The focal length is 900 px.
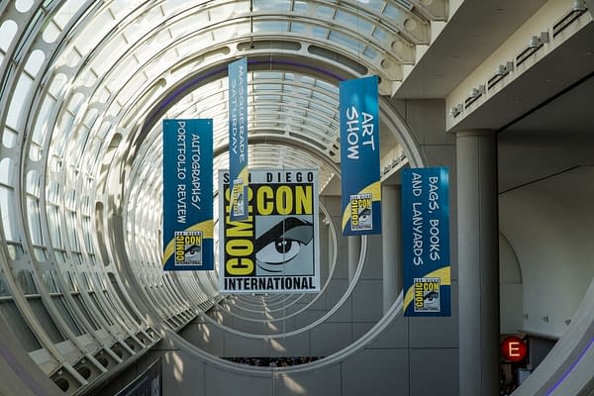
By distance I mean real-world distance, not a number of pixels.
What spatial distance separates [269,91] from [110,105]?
853 centimetres

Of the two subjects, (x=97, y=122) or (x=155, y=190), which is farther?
(x=155, y=190)

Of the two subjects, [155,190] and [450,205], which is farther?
[155,190]

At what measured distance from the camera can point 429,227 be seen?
690 inches

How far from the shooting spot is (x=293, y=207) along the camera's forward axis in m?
18.7

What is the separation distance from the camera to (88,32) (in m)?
18.3

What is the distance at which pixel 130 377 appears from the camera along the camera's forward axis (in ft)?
67.3

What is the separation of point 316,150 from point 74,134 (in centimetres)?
1597

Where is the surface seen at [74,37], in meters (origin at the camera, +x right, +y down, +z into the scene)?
(-3.96, -2.87, 16.08)

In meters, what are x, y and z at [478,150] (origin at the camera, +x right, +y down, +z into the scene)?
(4.19, -1.08, 20.81)

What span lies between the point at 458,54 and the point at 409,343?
739cm

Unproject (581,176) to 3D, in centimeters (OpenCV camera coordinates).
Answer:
(855, -64, 2711)

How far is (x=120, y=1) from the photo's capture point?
18.0m

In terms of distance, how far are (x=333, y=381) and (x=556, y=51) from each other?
416 inches

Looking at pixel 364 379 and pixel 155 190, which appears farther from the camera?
pixel 155 190

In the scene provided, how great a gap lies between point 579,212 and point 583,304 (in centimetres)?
1919

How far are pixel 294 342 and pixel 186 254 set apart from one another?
16933mm

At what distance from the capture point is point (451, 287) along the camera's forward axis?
69.5ft

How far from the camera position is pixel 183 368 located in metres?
21.3

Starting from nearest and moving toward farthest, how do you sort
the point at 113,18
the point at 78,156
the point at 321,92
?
the point at 113,18 → the point at 78,156 → the point at 321,92

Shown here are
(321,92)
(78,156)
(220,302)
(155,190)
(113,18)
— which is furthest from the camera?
(220,302)

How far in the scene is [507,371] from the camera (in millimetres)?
35688

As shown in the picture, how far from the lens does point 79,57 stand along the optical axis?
18391 mm
